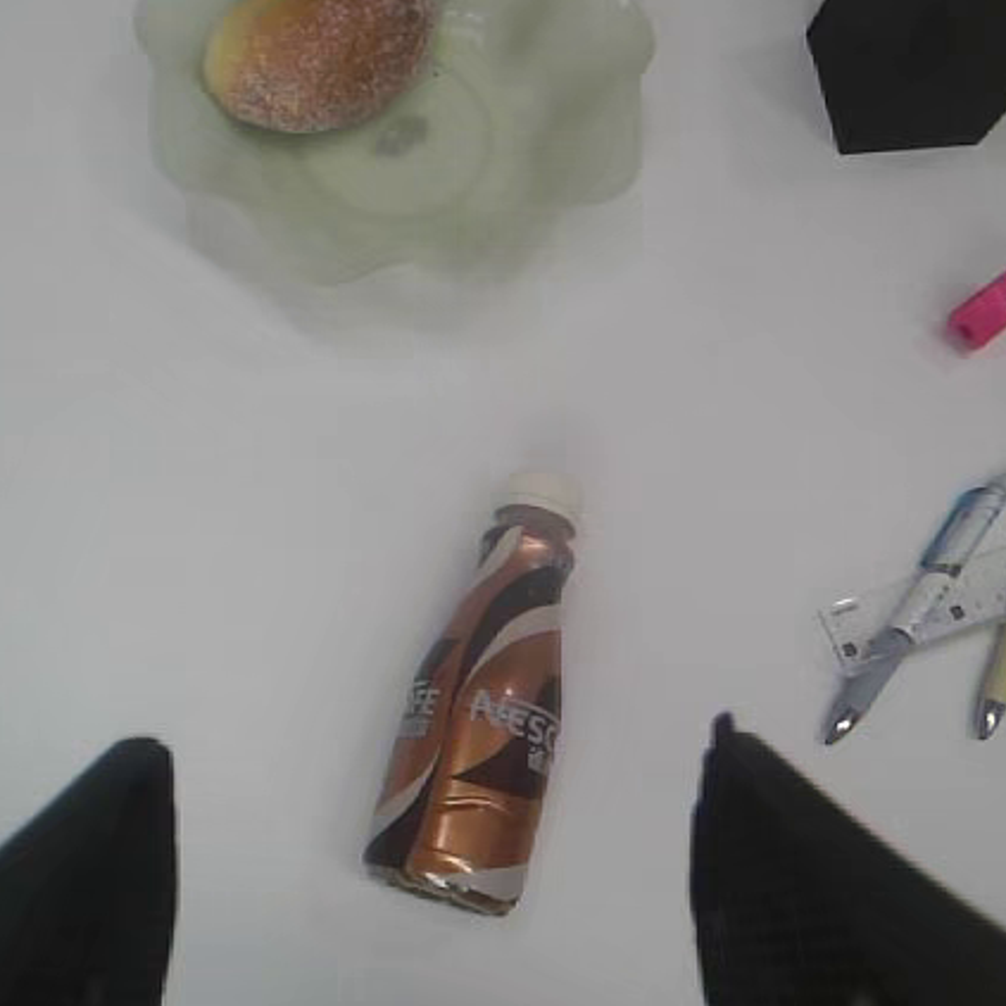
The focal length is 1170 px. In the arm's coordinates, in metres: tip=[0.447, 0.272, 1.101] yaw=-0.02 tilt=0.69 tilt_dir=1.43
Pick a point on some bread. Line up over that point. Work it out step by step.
Bread: pixel (310, 55)
Spot straight below the gripper: (336, 869)
Offset right in the image ≈ -0.020 m
Offset up in the image ≈ 0.322 m
Image right, in the arm's axes = (cos(yaw), sin(yaw)) = (cos(-0.02), sin(-0.02)) = (1.000, -0.020)
Image up, in the arm's axes = (-sin(yaw), cos(yaw)) = (0.020, 1.000)
Move = offset right · image right + offset up · image up = -0.020 · (1.000, -0.020) + 0.322 · (0.020, 1.000) = (-0.014, 0.322) m
Goal = tip + move = (0.447, 0.272) + (-0.014, 0.322) = (0.433, 0.594) m
Length of the move = √((-0.014)² + 0.322²) = 0.322 m
Lined up already (within 0.02 m)? 0.322 ≥ 0.02, so no
